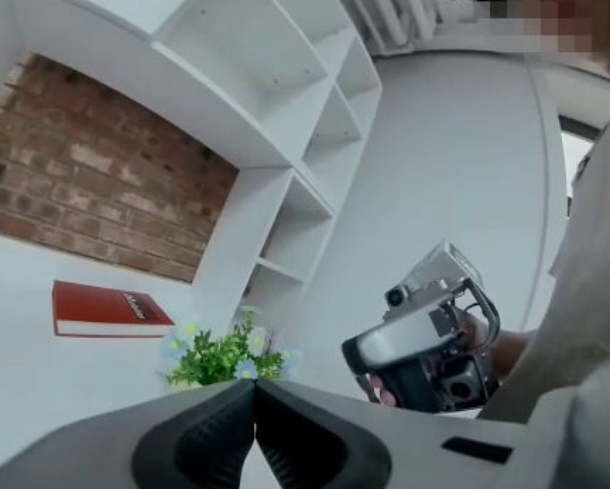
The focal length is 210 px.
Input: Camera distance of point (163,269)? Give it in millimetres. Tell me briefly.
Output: Point (163,269) appears at a camera distance of 606 mm.
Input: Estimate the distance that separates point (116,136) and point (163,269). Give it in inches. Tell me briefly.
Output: The real-world distance between point (116,136) and point (163,269) is approximately 17.3 in.
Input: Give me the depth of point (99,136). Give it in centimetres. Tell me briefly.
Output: The estimated depth of point (99,136) from the camera is 37.7 cm.
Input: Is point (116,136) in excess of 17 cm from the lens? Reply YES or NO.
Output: YES
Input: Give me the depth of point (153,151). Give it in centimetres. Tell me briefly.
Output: From the viewpoint of this photo, point (153,151) is 50.9 cm away.
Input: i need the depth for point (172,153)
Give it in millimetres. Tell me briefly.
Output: Seen from the camera, point (172,153) lies at a depth of 558 mm.
